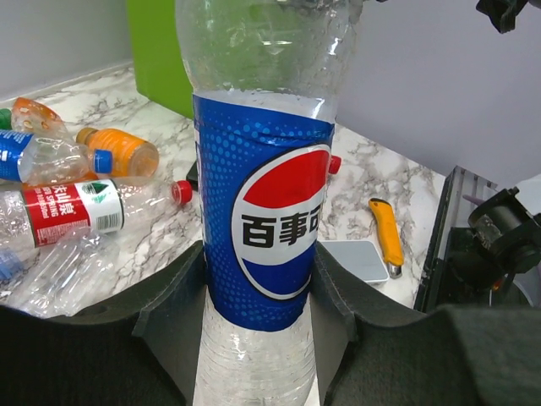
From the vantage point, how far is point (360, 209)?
0.564m

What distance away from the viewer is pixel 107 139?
45.4 centimetres

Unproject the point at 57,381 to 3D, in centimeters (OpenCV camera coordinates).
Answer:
(-3.2, 2.6, 4.9)

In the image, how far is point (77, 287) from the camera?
36.1cm

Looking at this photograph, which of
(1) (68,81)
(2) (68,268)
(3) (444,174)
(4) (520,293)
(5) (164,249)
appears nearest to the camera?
(2) (68,268)

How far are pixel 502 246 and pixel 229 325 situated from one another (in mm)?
403

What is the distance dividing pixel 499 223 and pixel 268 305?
40.3 cm

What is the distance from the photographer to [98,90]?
0.633m

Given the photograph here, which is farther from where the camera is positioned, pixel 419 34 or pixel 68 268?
pixel 419 34

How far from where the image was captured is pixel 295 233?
0.111m

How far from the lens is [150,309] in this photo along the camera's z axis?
0.251 feet

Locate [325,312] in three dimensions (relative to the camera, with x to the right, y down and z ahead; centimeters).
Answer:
(1.4, 2.9, 9.1)

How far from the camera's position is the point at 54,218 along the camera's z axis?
13.46 inches

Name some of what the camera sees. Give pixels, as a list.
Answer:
- clear blue-labelled plastic bottle [270, 238]

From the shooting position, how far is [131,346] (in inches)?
2.60

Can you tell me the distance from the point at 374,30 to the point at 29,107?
0.613 meters

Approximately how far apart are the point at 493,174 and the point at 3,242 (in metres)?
0.833
